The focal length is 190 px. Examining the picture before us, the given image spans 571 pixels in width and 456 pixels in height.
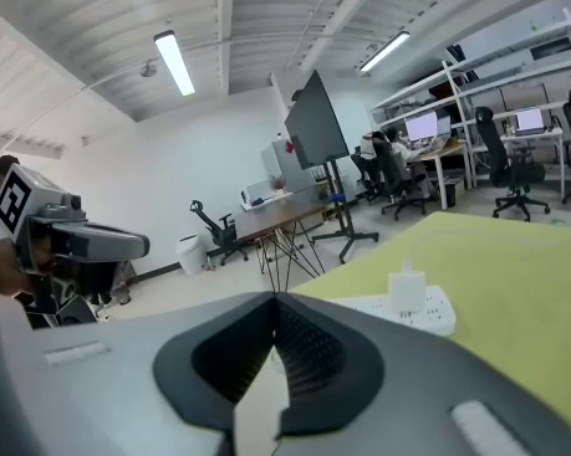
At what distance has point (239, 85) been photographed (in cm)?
267.8

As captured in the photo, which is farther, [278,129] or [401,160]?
[278,129]

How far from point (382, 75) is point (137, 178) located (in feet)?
17.03

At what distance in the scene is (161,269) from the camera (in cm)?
290.7

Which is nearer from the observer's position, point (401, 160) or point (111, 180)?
point (401, 160)

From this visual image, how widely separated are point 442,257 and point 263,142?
3091mm

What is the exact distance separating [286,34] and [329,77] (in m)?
1.85

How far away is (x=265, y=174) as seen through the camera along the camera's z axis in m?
3.06

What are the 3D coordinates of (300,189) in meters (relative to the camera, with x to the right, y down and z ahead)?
(0.227, -0.577, 2.771)

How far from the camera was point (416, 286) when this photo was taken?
0.801 ft

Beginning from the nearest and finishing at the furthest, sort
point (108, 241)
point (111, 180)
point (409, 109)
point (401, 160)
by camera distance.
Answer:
point (108, 241) → point (401, 160) → point (111, 180) → point (409, 109)

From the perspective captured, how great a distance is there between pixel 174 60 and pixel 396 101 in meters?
3.92

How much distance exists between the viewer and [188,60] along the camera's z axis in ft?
5.43

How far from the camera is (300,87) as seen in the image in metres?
2.69

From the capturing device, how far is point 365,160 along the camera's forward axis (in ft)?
9.17

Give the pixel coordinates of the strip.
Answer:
(429,314)

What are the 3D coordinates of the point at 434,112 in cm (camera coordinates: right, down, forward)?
(212.7, -153.5, 192.3)

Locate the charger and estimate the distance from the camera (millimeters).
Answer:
(408, 288), 248 millimeters

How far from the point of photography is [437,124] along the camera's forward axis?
195.8 cm
